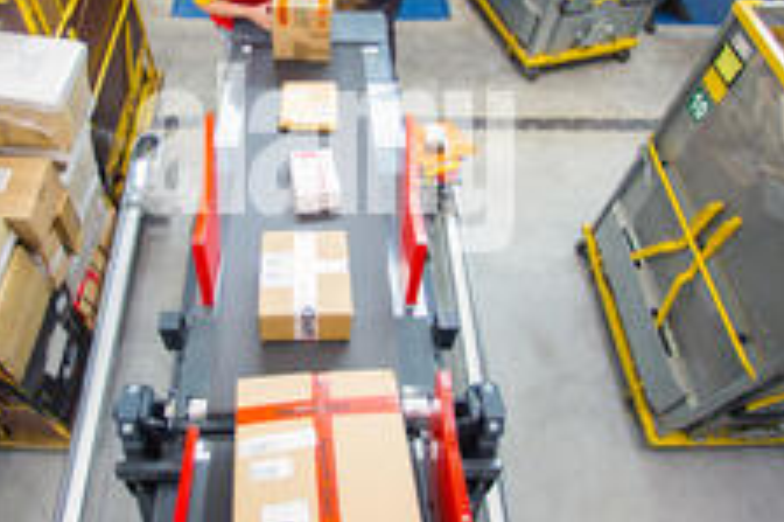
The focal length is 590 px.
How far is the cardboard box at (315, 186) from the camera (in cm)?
278.0
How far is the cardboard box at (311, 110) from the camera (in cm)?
323.7
